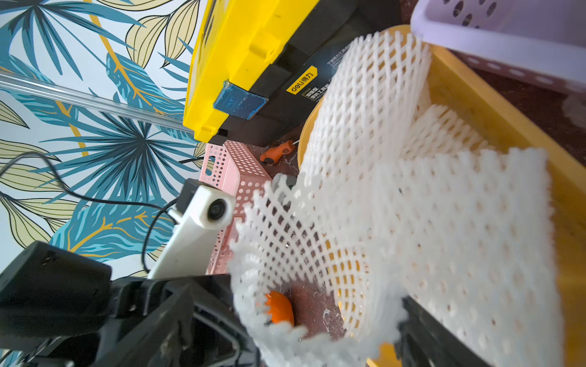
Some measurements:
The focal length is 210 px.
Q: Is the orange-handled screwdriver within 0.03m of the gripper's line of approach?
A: No.
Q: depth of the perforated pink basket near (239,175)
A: 0.383m.
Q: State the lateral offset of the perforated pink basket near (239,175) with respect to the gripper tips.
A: Left: 0.094m.
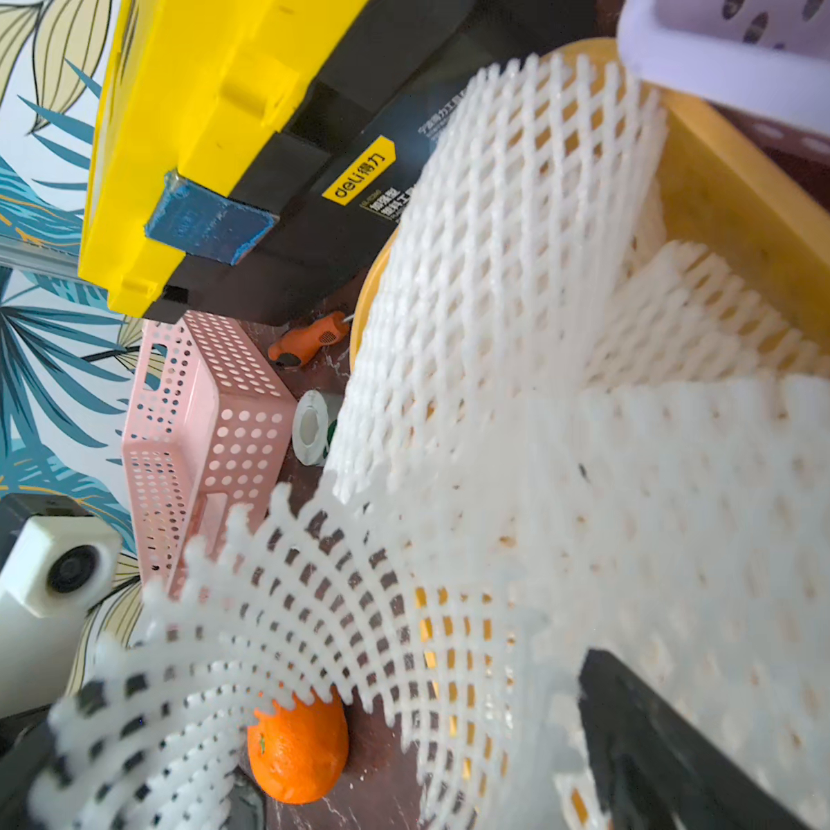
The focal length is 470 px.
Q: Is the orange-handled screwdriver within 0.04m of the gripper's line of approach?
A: No.
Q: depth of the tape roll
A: 0.347m.
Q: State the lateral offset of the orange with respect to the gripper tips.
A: Left: 0.040m.
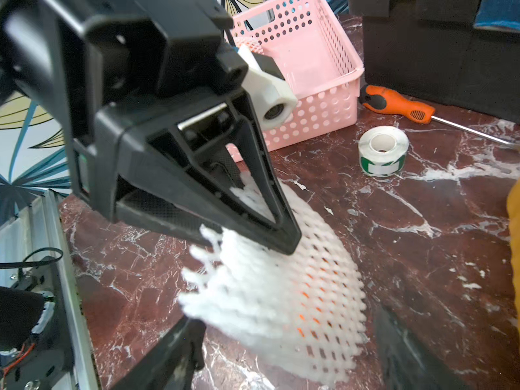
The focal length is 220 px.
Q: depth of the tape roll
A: 0.263m.
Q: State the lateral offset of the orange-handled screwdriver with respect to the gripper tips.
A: Right: 0.124m.
